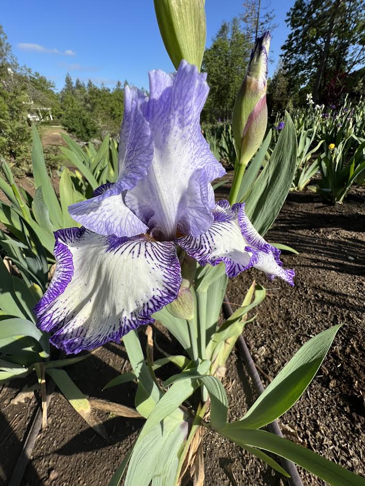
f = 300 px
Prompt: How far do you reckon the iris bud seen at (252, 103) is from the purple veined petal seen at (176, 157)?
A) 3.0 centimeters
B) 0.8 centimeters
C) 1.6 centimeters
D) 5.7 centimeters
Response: D)

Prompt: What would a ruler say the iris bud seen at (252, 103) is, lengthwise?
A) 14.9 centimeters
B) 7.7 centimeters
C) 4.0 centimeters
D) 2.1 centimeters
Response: B)

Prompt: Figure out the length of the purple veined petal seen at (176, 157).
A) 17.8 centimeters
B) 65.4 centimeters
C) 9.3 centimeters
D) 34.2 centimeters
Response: C)

